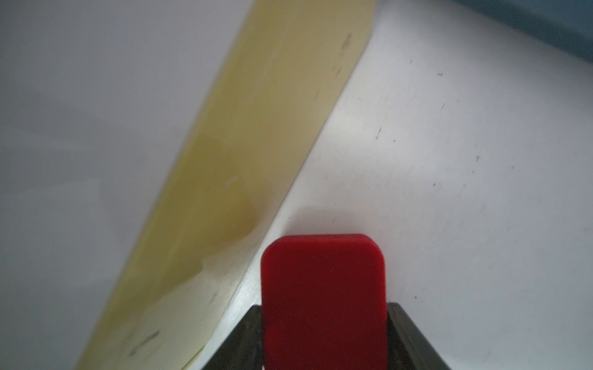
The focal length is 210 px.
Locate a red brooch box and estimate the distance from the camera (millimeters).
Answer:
[322, 272], 81 millimeters

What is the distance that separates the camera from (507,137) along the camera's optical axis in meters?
0.10

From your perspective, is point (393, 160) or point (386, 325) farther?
point (393, 160)

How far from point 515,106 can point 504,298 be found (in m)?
0.09

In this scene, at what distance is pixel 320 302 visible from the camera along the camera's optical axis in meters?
0.08

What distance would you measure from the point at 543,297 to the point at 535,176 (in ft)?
0.18

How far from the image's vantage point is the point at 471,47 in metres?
0.10

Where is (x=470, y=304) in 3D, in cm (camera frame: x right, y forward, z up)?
(8.0, 10.5, -5.3)

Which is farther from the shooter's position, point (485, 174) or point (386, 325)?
point (485, 174)

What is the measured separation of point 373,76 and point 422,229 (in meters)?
0.08

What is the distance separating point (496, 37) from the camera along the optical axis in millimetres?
101

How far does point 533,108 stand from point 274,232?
5.57 inches

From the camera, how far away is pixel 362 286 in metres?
0.08

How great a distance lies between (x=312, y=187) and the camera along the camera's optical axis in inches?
4.52

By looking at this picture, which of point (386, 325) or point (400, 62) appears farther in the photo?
point (400, 62)

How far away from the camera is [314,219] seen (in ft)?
0.38

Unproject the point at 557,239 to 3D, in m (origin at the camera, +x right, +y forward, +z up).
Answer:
(0.116, 0.098, -0.020)

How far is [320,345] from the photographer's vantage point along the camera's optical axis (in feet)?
0.26
